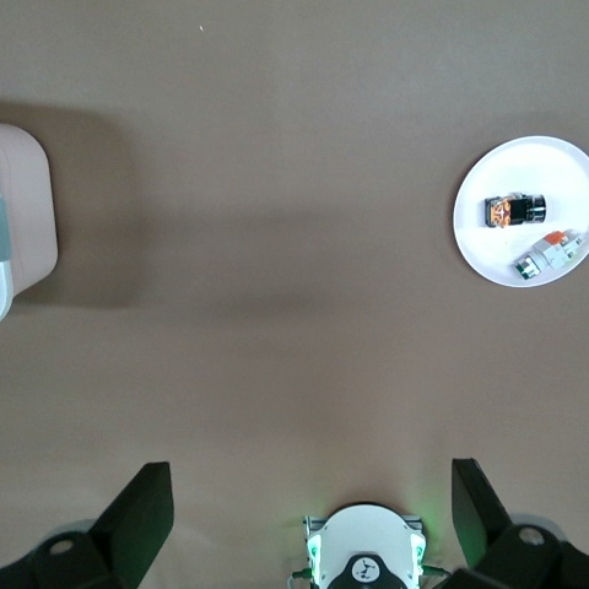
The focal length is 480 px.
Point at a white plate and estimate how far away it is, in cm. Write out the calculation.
Location: (545, 166)
Opposite edges: (530, 136), (530, 286)
Apparent size = 286 - 136 = 150 px
Physical size ≈ 18.3 cm
Distance = focal length · physical size / apparent size = 480 · 18.3 / 150 = 58.6 cm
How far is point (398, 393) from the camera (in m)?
0.680
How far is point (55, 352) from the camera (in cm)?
67.6
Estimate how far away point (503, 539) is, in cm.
10.5
